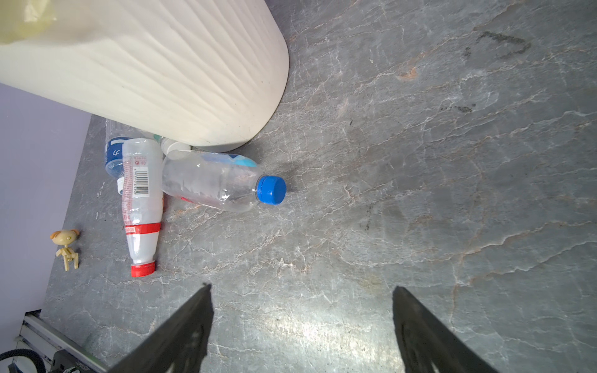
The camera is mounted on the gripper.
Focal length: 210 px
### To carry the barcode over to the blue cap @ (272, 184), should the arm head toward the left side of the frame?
No

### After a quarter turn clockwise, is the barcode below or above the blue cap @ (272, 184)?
Above

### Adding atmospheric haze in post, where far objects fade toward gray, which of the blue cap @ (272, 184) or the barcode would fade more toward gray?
The barcode

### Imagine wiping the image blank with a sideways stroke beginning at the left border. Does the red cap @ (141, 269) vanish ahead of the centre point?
Yes

